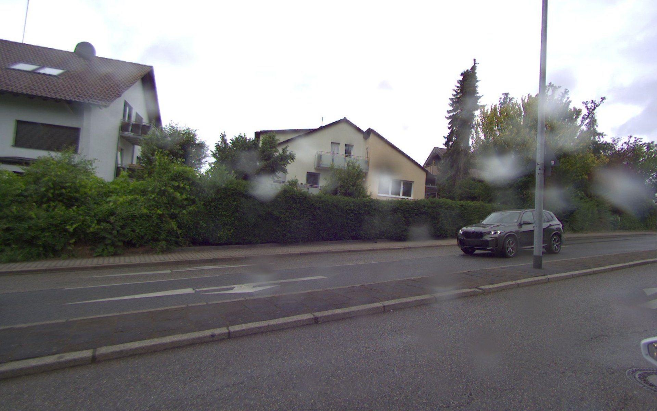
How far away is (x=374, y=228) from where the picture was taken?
693 inches

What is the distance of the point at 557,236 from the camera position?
45.9 ft

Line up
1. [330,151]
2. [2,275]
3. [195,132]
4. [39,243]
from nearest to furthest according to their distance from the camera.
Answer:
[2,275] → [39,243] → [195,132] → [330,151]

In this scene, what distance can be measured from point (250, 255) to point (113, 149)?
15.6 meters

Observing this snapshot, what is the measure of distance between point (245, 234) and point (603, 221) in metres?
35.1

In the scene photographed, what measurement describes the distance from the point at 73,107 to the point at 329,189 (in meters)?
14.6

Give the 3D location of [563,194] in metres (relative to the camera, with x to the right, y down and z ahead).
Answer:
(19.88, -1.13, 28.81)

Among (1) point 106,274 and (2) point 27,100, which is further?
(2) point 27,100

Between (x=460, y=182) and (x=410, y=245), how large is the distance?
1479 cm

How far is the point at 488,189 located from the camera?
25.6 meters

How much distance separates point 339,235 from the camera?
54.7 feet

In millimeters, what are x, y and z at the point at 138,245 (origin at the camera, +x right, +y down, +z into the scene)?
(-6921, 1283, 12086)

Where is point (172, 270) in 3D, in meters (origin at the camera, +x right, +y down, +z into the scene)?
(-5.98, 2.27, 12.68)

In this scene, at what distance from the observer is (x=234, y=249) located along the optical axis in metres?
12.9

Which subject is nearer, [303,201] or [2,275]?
[2,275]

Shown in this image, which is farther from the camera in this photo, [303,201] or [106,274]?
[303,201]

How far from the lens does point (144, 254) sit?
1131cm

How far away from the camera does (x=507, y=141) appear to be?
1018 inches

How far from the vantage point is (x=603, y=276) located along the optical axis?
26.2 ft

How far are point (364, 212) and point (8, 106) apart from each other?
19.2 m

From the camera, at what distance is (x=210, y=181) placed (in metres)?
13.5

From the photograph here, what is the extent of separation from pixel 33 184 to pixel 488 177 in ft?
88.5

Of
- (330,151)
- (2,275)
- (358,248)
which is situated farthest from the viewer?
(330,151)
